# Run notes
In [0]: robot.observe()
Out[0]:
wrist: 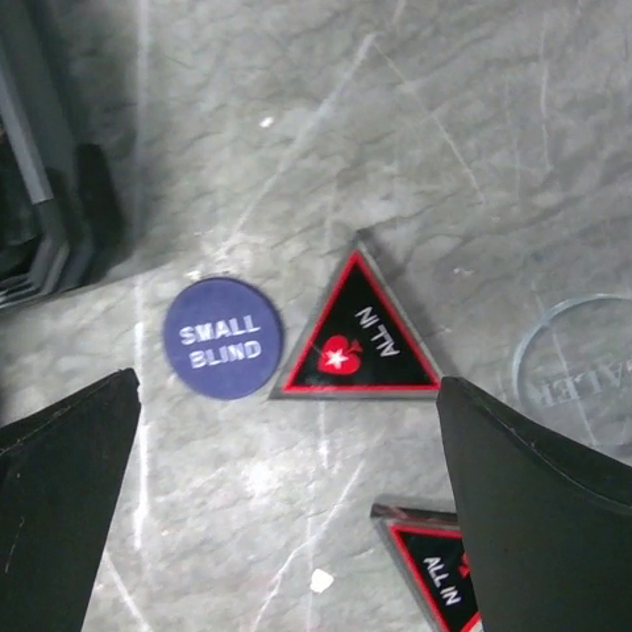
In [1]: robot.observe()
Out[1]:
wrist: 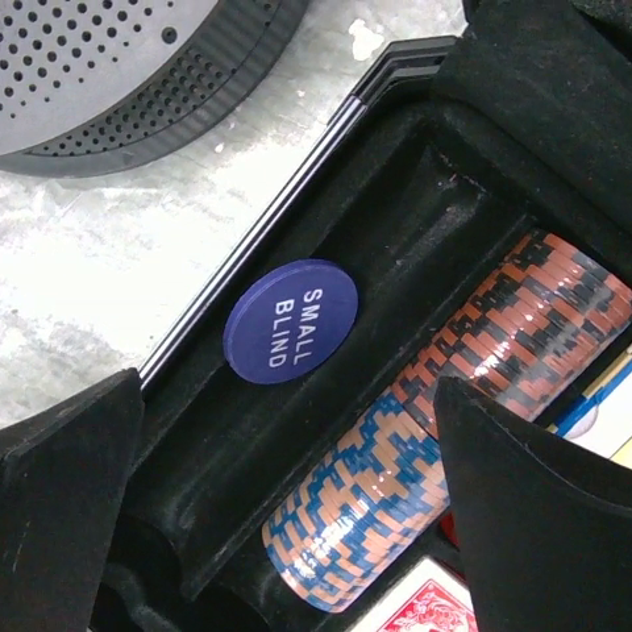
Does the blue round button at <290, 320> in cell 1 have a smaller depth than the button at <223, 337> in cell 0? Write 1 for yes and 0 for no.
1

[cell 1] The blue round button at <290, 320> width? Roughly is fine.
~47 millimeters

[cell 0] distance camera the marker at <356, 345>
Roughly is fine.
~207 millimeters

